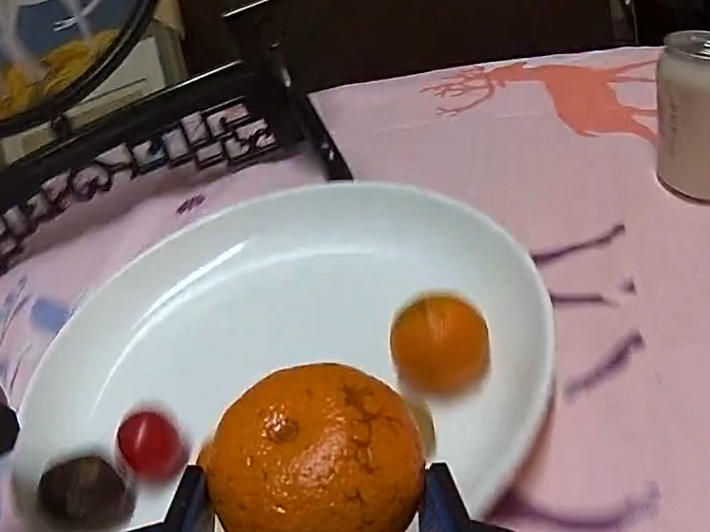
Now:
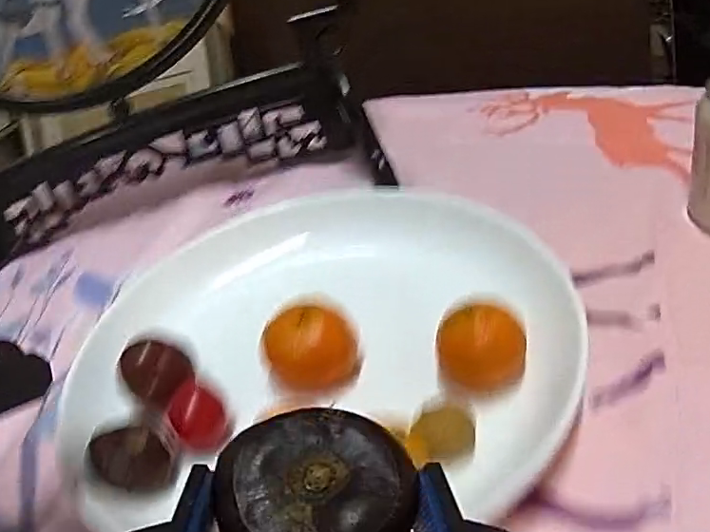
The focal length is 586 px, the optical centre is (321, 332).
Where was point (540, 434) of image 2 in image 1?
[509, 433]
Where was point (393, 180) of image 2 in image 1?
[346, 172]
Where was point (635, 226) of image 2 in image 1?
[602, 197]
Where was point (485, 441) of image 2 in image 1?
[448, 447]
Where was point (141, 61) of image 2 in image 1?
[77, 75]
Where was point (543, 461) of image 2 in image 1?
[514, 462]
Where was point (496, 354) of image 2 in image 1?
[455, 351]
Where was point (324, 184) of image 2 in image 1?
[275, 183]
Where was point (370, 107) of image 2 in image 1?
[317, 99]
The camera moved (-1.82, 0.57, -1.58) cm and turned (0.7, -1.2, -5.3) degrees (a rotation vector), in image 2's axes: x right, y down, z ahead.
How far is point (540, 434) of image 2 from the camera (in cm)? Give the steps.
Match in image 1: (509, 433)
Lens distortion: too large to triangulate
Depth ≈ 21.1 cm
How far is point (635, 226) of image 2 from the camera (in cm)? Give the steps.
Match in image 1: (602, 197)
Lens distortion: too large to triangulate
Depth ≈ 32.7 cm
